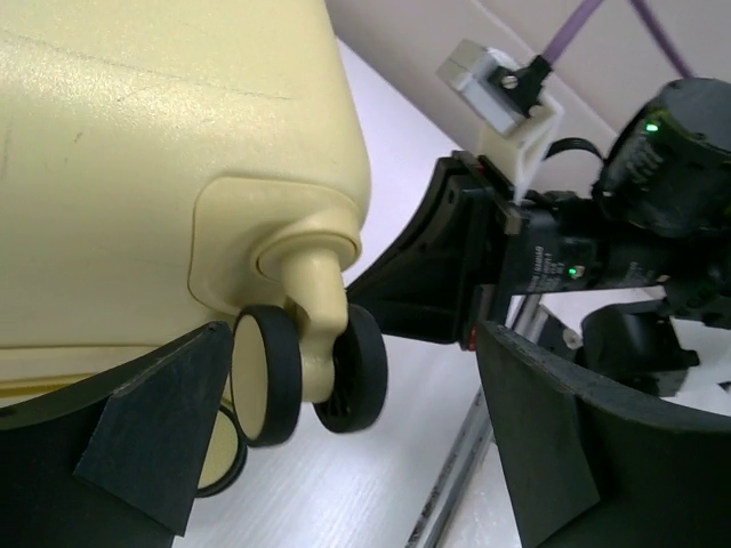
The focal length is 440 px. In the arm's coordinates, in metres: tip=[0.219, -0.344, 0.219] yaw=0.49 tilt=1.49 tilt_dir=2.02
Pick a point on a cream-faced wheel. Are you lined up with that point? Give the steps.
Cream-faced wheel: at (224, 462)
Where the gripper would land, going straight down: (310, 359)
Error right in the picture ≈ -0.002 m
Error up in the picture ≈ -0.012 m
Picture right, in the arm's axes = (cos(yaw), sin(yaw)) = (cos(0.49), sin(0.49)) = (0.882, 0.471)
Picture up, in the arm's axes = (-sin(yaw), cos(yaw)) = (-0.471, 0.882)
Move = error right × picture right + error up × picture up = -0.002 × (0.882, 0.471) + (-0.012) × (-0.471, 0.882) = (0.004, -0.012) m
Target = tip + move = (0.219, -0.344) + (0.004, -0.012) = (0.223, -0.356) m
Distance to move = √(0.004² + (-0.012)²) = 0.013 m
Lined up (within 0.02 m)? 0.013 < 0.02, so yes
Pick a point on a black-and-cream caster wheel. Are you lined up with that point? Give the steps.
Black-and-cream caster wheel: at (354, 405)
Where the gripper would land, going straight down: (310, 359)
Error right in the picture ≈ 0.019 m
Error up in the picture ≈ -0.015 m
Picture right, in the arm's axes = (cos(yaw), sin(yaw)) = (cos(0.49), sin(0.49)) = (0.882, 0.471)
Picture up, in the arm's axes = (-sin(yaw), cos(yaw)) = (-0.471, 0.882)
Move = error right × picture right + error up × picture up = 0.019 × (0.882, 0.471) + (-0.015) × (-0.471, 0.882) = (0.024, -0.004) m
Target = tip + move = (0.219, -0.344) + (0.024, -0.004) = (0.243, -0.348) m
Distance to move = √(0.024² + (-0.004)²) = 0.024 m
Lined up (within 0.02 m)? 0.024 ≥ 0.02, so no
